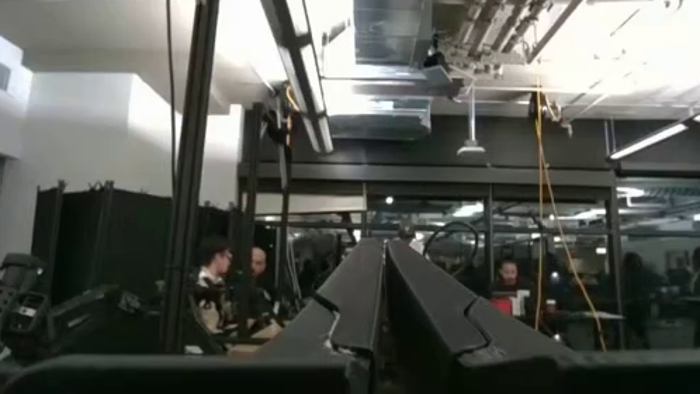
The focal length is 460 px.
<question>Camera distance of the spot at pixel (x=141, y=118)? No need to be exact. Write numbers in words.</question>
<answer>three hundred eighty-nine centimetres</answer>
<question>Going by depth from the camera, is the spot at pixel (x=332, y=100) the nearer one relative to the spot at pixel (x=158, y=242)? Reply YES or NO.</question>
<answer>NO</answer>
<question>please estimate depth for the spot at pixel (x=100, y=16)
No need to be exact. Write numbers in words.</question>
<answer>three hundred twenty-six centimetres</answer>
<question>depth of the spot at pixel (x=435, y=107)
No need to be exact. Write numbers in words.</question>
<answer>four hundred fifty-nine centimetres</answer>
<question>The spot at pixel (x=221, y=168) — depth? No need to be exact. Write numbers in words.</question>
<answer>four hundred twenty-seven centimetres</answer>
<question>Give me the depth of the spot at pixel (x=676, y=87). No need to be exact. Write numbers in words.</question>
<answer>four hundred three centimetres</answer>
